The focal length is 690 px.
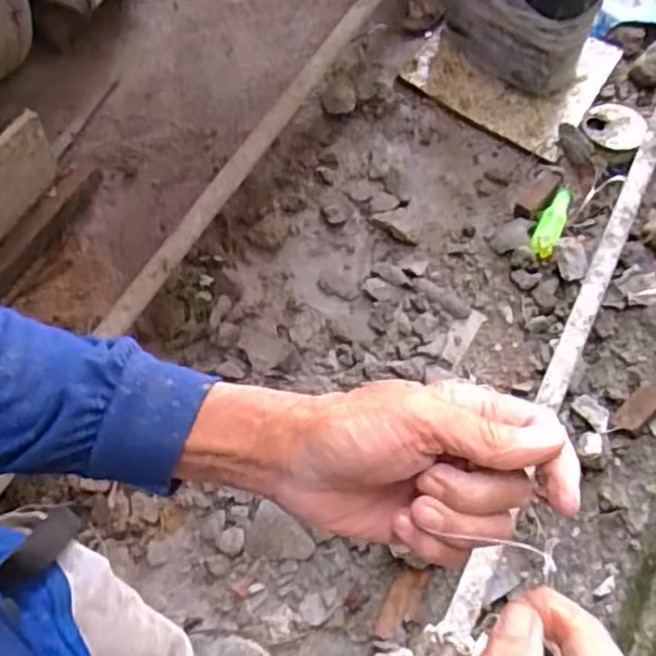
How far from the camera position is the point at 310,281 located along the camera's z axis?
5.353 feet

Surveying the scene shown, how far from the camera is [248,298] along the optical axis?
5.134 ft

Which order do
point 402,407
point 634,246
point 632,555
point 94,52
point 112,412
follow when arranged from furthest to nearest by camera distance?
point 94,52, point 634,246, point 632,555, point 112,412, point 402,407

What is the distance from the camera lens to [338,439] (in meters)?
0.31

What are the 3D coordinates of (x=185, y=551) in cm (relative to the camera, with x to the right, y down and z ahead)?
(-28.2, 44.1, 136.4)

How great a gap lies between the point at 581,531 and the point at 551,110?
1.25 metres

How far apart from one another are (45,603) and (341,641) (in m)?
0.97

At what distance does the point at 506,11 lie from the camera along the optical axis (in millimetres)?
1868

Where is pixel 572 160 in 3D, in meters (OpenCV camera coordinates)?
(0.673, -0.461, 1.899)

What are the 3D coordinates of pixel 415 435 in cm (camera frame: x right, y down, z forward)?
(3.9, 4.7, 30.5)

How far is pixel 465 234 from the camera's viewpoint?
70.89 inches

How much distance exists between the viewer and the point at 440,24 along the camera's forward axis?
2113mm

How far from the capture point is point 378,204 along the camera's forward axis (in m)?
1.79

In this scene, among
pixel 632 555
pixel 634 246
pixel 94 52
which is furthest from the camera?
pixel 94 52

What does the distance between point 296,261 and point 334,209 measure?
0.581ft

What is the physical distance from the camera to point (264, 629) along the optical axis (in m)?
1.31

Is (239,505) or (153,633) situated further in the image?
(239,505)

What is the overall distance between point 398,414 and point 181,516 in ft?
3.93

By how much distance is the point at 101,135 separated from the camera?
1801 millimetres

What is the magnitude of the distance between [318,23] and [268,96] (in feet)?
1.67

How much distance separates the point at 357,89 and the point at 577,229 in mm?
745

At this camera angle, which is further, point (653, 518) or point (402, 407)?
point (653, 518)

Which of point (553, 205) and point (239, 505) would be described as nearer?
point (239, 505)
